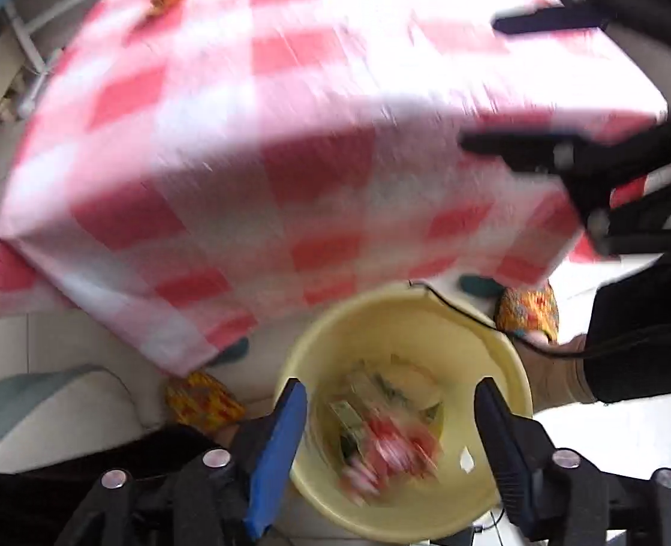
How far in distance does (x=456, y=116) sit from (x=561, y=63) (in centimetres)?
12.0

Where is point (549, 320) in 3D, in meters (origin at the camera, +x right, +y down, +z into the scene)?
(0.309, 0.067, 0.470)

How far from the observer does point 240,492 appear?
0.07 metres

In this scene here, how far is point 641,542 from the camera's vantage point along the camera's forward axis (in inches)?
1.91

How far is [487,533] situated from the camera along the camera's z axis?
0.44 metres

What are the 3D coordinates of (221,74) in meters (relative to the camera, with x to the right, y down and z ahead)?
(-0.074, -0.123, 0.200)

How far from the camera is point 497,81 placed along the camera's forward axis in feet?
0.63

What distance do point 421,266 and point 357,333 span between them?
0.11 metres

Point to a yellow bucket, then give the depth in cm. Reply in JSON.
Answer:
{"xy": [407, 323], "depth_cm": 39.3}

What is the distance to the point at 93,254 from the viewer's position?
0.715 feet

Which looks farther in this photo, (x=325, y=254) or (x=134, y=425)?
(x=134, y=425)

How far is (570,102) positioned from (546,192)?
13.0 cm

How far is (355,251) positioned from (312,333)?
84 mm

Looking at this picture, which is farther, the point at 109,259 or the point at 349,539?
the point at 349,539

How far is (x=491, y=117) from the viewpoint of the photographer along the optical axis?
19.6cm

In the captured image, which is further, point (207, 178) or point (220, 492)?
point (207, 178)

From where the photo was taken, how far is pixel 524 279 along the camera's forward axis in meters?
0.43

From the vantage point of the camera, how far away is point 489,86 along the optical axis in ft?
0.62
